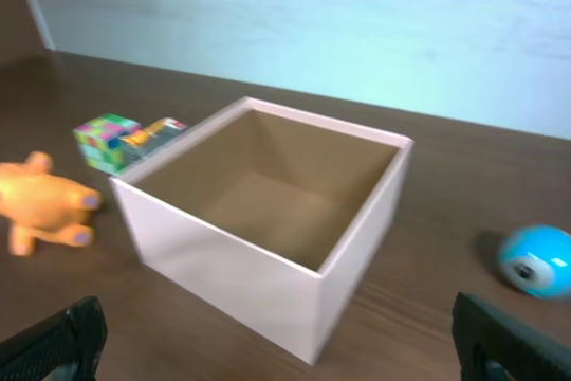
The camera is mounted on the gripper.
Camera's view: is leftward or rightward the way to push the blue ball so it ends up touching the yellow toy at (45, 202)?
=> leftward
Suppose someone exchanges the positions of the yellow toy and the blue ball; where would the yellow toy sit relative to the blue ball in the photo, right or left?
=> right
